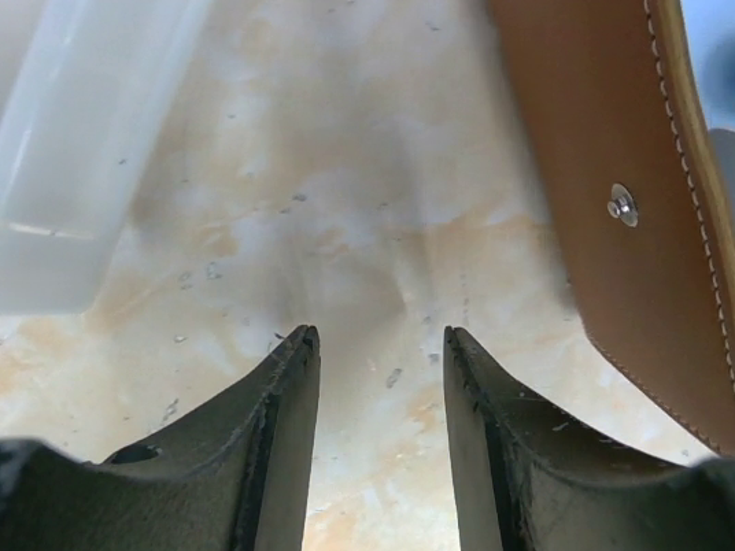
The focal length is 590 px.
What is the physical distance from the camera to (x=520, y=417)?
88mm

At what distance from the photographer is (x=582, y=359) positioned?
0.187 m

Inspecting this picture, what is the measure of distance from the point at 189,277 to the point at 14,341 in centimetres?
4.3

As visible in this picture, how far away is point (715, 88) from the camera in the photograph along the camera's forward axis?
0.503ft

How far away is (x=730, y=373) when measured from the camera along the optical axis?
10.1cm

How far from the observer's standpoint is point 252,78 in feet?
0.464

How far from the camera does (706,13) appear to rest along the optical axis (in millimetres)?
150

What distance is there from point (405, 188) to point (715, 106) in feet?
0.281

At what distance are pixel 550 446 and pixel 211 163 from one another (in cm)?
10.3

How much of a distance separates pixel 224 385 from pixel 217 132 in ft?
0.213

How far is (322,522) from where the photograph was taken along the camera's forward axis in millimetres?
175

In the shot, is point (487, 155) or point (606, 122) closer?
point (606, 122)

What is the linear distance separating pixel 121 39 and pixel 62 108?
1.5 centimetres

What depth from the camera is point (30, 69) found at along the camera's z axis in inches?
3.56

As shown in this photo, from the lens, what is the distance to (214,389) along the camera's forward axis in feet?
0.513

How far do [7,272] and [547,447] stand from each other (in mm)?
86

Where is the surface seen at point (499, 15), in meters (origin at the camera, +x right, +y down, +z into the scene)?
(0.033, -0.064, 0.144)

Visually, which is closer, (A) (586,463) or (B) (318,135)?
(A) (586,463)

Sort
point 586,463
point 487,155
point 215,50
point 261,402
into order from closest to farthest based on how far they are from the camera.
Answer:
point 586,463 < point 261,402 < point 215,50 < point 487,155

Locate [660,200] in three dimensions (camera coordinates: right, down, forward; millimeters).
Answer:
(51, -13, 101)

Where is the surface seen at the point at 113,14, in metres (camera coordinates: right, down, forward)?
(-0.041, -0.042, 0.095)

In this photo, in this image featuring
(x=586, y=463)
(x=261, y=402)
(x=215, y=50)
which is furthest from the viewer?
(x=215, y=50)

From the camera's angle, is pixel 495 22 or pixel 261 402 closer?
pixel 261 402
